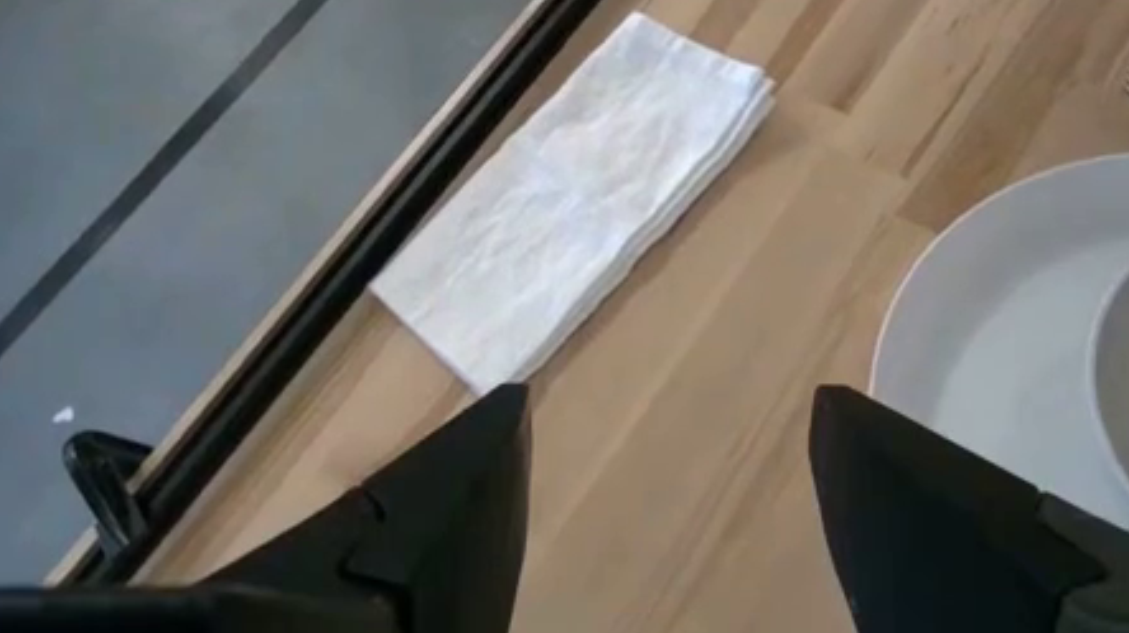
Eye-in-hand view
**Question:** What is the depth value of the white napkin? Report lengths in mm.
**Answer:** approx. 463 millimeters

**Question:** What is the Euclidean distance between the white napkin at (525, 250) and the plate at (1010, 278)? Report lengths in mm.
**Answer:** approx. 251 millimeters

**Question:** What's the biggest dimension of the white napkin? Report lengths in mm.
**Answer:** approx. 234 millimeters

